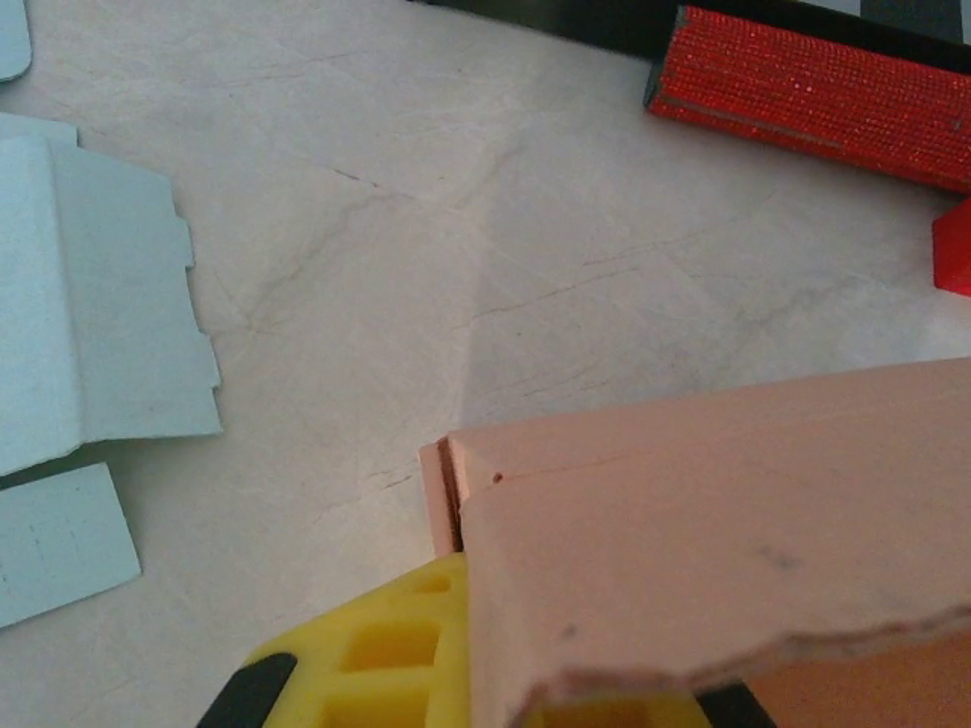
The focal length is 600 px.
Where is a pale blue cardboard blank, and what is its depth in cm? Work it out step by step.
Pixel: (65, 542)
Edges: (32, 482), (72, 602)
Size in pixels = √((72 − 32)² + (602 − 482)²) = 126 px
Actual size ≈ 3.5 cm
Distance from the camera = focal length × actual size ÷ size in pixels = 600 × 3.5 ÷ 126 = 16.7 cm
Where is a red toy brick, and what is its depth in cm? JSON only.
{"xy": [952, 231], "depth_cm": 22.8}
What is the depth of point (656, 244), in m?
0.22
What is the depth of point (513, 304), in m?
0.21
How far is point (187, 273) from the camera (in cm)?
20.1
